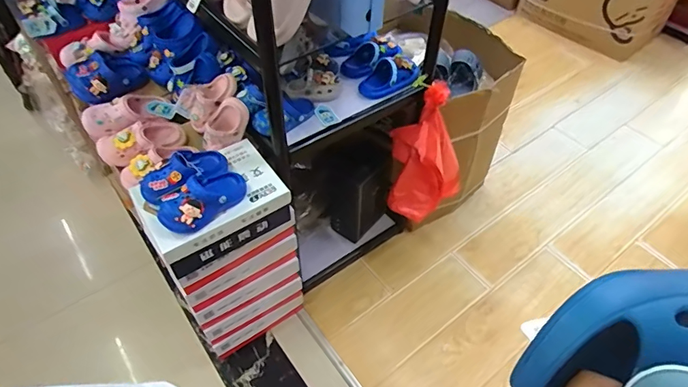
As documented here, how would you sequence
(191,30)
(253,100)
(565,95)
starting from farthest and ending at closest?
(565,95) > (191,30) > (253,100)

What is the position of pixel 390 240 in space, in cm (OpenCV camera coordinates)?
(18.2, 18.5, 174.9)

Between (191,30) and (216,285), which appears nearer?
(216,285)

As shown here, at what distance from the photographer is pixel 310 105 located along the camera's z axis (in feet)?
3.790

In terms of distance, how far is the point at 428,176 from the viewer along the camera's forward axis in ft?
4.459

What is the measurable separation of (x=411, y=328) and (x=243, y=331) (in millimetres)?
546

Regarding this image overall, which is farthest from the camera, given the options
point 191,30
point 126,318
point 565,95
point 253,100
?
point 565,95

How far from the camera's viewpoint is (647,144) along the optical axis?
2.177 m

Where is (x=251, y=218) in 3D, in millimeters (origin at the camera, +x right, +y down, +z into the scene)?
(-202, 54, 982)

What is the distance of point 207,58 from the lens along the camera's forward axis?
1.189 meters

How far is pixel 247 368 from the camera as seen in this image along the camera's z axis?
1.410 m

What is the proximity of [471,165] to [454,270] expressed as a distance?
38.4cm

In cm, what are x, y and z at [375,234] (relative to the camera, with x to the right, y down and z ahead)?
(12.2, 15.9, 173.4)

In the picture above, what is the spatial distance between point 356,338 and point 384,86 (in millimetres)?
824

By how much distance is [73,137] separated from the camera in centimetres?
186.0

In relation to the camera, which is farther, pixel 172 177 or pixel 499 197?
pixel 499 197

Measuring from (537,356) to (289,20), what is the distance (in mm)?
780

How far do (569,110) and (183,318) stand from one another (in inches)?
81.46

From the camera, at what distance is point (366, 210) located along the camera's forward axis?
5.380 ft

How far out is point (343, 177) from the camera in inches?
69.68

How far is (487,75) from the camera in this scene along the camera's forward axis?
1634 mm

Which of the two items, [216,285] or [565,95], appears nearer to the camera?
[216,285]

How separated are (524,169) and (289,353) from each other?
129.2cm
